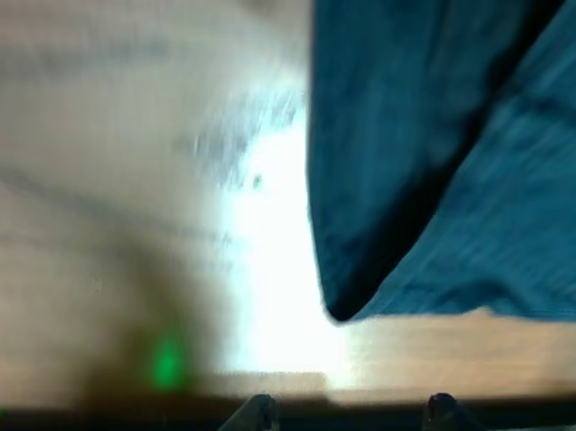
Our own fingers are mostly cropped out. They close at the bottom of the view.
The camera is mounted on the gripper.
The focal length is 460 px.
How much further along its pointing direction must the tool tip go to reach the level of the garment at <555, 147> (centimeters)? I'd say 9.1cm.
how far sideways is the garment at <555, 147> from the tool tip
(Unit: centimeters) Approximately 7.1cm to the right.
